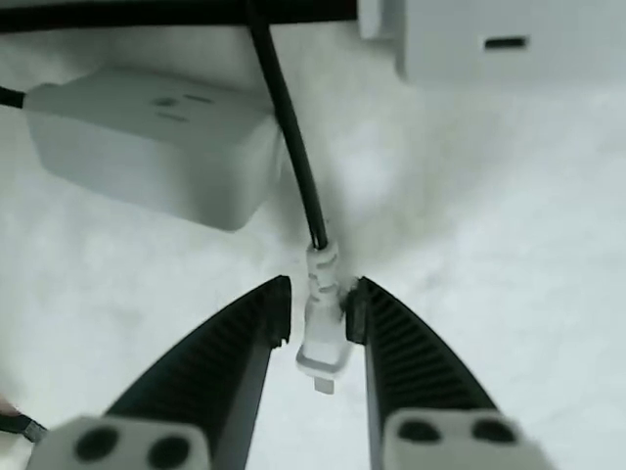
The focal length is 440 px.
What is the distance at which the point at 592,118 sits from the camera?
0.103 meters

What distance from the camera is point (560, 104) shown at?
0.102m

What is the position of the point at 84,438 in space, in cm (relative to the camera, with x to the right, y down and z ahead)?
(-3.9, 3.3, 7.2)

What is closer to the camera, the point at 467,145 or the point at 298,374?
the point at 467,145

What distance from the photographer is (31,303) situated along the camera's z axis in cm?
16.6

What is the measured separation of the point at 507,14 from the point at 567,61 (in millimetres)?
15

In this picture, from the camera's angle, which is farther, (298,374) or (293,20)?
(298,374)

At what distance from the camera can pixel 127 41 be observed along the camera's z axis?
4.32 inches

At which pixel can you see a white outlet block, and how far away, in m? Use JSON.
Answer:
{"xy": [148, 142], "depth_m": 0.094}

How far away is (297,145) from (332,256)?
32 millimetres

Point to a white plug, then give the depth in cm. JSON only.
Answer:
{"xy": [323, 345], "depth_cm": 13.1}

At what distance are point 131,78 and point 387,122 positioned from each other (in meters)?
0.064

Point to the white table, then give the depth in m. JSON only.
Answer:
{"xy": [509, 216], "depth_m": 0.119}

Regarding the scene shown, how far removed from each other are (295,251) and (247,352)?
4.1 centimetres

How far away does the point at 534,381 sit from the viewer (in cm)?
14.8

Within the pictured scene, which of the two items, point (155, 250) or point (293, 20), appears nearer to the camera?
point (293, 20)

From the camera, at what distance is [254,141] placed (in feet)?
0.327

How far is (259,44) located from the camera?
10.2cm

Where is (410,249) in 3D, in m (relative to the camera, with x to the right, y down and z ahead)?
(0.025, 0.004, 0.128)

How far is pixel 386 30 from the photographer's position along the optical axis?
0.090m
